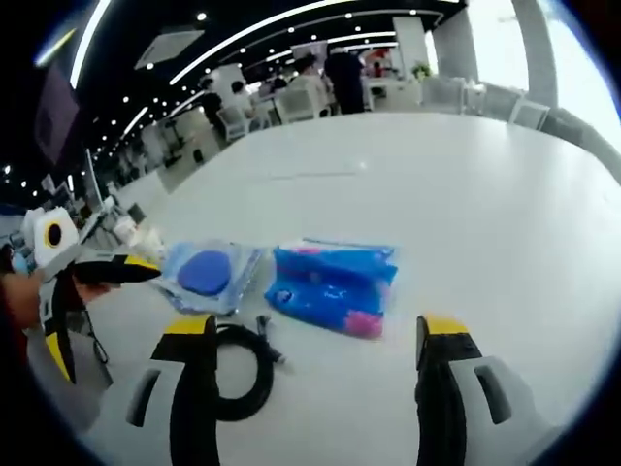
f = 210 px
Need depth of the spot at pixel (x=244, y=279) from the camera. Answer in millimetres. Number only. 237
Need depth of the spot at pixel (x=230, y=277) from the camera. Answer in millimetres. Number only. 261
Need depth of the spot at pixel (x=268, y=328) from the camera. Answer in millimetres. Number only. 201
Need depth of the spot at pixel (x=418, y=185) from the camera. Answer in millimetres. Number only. 325
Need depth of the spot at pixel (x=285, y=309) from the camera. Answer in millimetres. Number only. 207
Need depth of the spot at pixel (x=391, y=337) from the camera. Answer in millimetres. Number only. 164
